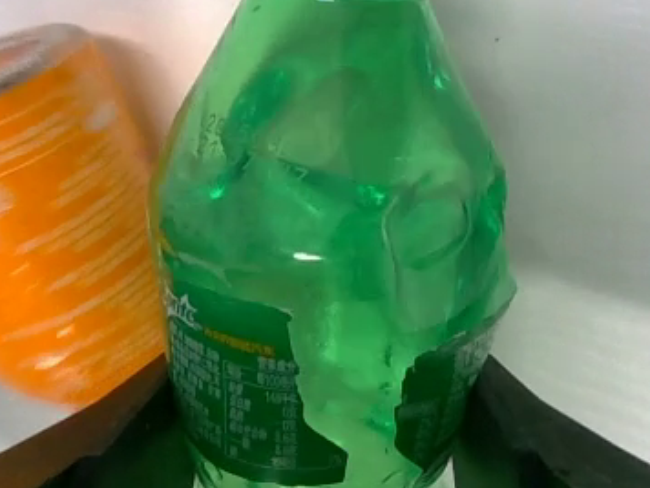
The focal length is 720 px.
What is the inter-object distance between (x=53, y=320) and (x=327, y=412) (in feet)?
0.290

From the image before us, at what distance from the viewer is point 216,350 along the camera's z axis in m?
0.104

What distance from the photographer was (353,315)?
9.7 cm

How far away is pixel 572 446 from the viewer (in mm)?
87

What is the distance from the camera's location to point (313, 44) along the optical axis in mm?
96

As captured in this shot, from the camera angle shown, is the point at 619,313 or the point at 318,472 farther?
the point at 619,313

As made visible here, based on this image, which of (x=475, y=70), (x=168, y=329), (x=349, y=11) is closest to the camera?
(x=349, y=11)

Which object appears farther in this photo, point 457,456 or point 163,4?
point 163,4

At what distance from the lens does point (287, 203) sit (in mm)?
95

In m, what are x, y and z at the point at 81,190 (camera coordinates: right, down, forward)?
(-0.053, -0.011, 0.160)

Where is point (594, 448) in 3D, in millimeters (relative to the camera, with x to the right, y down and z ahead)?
(33, 25, 87)

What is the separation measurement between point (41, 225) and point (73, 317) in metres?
0.024

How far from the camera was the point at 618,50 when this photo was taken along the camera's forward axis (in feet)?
0.466

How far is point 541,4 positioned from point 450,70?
0.173 ft

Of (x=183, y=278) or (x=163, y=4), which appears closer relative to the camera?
(x=183, y=278)

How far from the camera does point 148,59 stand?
0.196 m

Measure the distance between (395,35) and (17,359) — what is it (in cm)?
12.4

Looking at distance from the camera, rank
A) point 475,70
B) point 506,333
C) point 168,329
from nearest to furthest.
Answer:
1. point 168,329
2. point 475,70
3. point 506,333

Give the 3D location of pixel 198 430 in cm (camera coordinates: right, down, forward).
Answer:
(-2.0, 3.0, 11.6)

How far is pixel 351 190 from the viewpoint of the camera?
9.4 centimetres

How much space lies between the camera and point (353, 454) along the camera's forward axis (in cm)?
10.9

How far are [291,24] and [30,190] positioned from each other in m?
0.083
